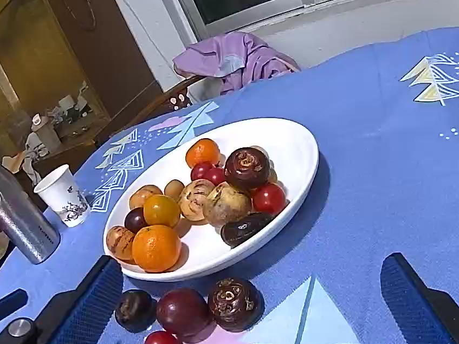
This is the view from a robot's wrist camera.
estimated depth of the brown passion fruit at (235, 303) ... 22.9 centimeters
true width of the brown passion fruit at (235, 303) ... 4.0 centimeters
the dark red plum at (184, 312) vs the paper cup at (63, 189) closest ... the dark red plum
